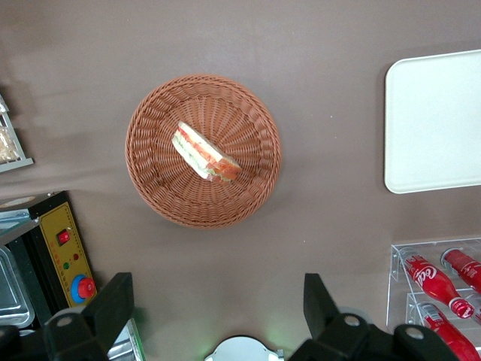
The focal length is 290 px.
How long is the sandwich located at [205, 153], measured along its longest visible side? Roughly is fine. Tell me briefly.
End to end, the sandwich located at [205, 153] spans about 0.14 meters.
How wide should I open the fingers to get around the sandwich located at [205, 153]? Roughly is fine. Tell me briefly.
The sandwich located at [205, 153] is approximately 0.05 meters in width.
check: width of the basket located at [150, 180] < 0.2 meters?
No
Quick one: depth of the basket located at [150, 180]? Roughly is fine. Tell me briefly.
Relative to the camera, the basket located at [150, 180] sits at a depth of 0.59 meters.
